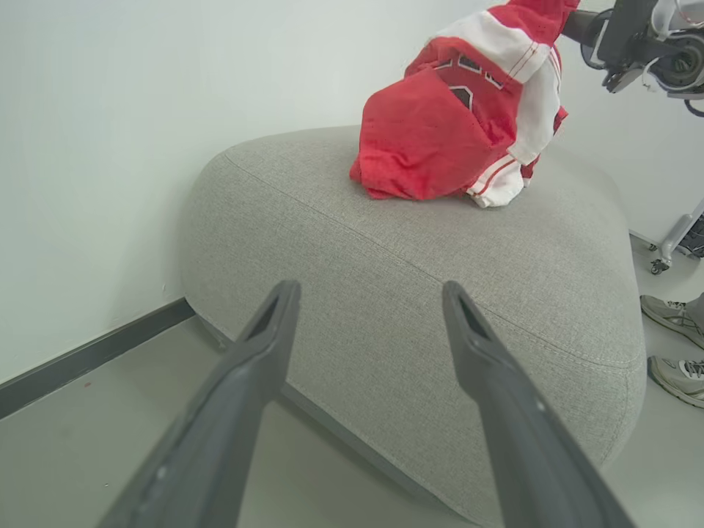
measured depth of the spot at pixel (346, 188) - 385 millimetres.
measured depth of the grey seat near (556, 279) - 336 millimetres.
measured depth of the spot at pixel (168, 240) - 507 millimetres.
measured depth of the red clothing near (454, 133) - 340 millimetres.
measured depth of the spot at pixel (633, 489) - 573 millimetres.
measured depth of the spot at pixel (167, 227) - 496 millimetres.
